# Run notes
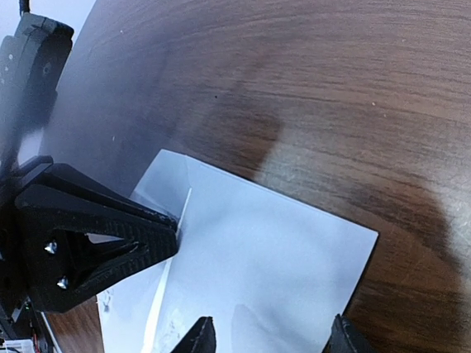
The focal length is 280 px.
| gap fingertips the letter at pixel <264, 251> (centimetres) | 3 |
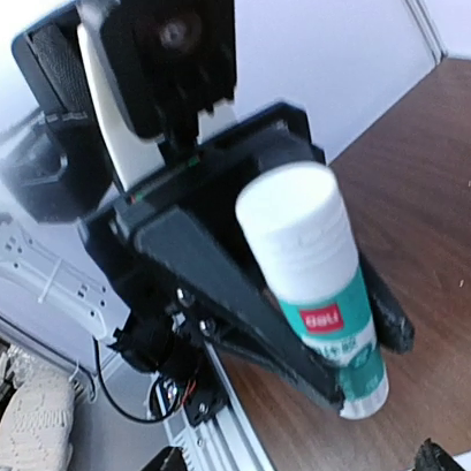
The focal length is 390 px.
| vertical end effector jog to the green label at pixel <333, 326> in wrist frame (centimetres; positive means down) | -3 |
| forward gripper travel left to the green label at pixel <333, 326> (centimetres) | 2 |
